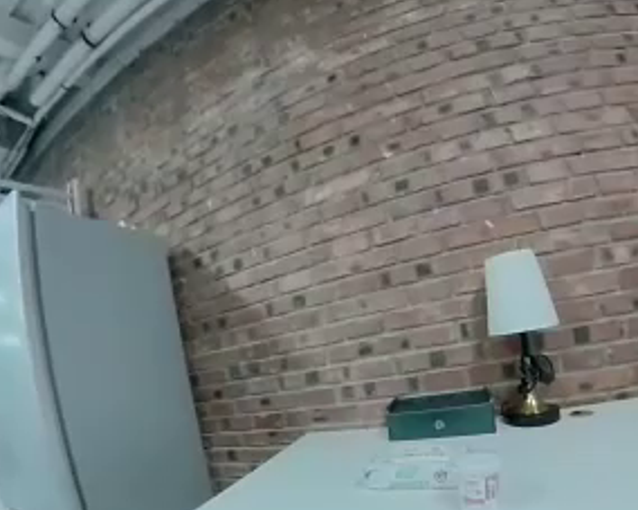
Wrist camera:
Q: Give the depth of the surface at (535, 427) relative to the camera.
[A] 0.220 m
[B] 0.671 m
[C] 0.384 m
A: [B]
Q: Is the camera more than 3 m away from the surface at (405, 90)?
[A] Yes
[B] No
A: [B]
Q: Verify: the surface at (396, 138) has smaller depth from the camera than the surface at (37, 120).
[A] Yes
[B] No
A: [A]
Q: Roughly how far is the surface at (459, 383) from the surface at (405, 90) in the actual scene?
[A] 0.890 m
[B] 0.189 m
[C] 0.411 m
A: [A]
